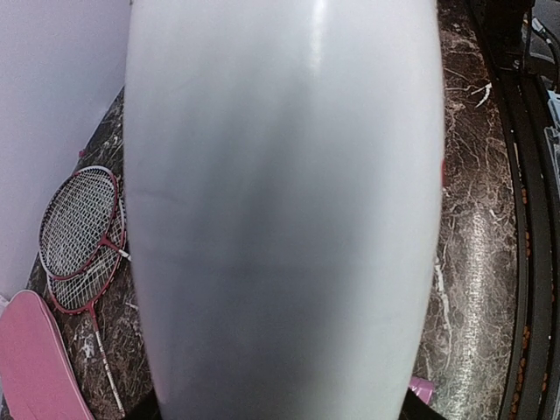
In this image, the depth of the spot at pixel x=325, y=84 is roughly 42mm.
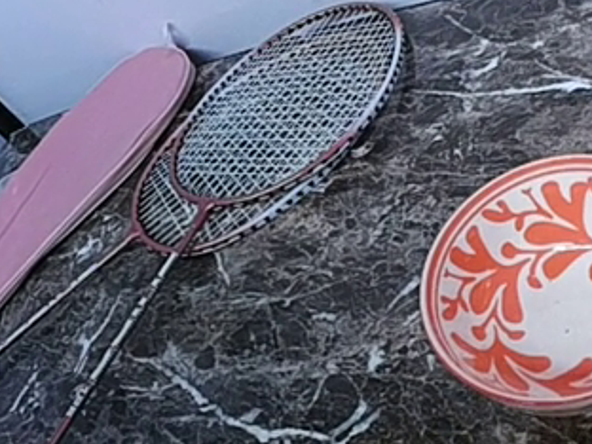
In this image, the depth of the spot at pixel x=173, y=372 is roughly 394mm.
